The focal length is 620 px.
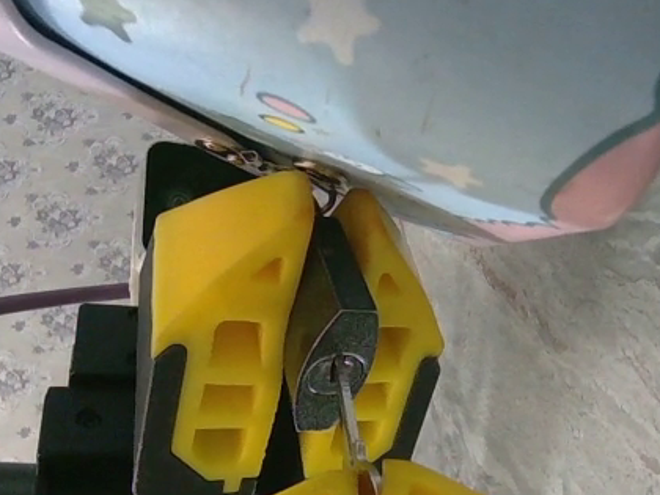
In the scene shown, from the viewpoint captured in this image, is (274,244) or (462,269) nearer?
(274,244)

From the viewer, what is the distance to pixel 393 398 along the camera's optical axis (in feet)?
0.437

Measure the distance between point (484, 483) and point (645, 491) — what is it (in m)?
0.179

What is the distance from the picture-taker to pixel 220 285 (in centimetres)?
11.0

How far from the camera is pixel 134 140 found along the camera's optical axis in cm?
71.3

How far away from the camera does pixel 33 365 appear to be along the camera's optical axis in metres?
0.676

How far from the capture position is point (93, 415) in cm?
15.9

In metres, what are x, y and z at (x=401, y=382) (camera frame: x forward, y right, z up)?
(0.132, 0.016, -0.029)

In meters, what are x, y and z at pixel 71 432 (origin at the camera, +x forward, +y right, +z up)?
(0.154, -0.064, -0.046)

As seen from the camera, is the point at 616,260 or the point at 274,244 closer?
the point at 274,244

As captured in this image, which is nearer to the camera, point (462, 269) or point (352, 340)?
point (352, 340)

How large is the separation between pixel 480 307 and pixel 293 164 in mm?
249

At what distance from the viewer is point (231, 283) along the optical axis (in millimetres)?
110

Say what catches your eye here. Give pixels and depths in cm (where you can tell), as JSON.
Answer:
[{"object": "padlock", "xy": [329, 338], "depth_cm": 10.6}, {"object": "key", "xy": [352, 432]}, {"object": "pastel tin", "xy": [404, 32]}, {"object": "keyhole", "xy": [346, 366], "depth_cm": 11.1}]

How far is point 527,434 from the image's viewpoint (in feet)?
0.972

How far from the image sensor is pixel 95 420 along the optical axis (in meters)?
0.158

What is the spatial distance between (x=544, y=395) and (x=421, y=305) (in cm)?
17.7
